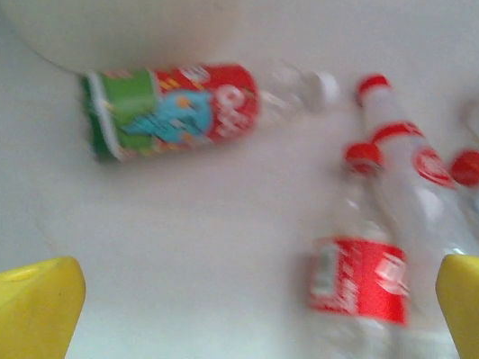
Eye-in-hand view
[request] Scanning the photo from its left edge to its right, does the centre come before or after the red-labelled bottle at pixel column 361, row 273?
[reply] Before.
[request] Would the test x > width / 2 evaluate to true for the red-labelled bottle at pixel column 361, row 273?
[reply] Yes.
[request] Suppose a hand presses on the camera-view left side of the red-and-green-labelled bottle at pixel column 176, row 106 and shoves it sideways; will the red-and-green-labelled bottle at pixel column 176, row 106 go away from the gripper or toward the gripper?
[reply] Toward the gripper.
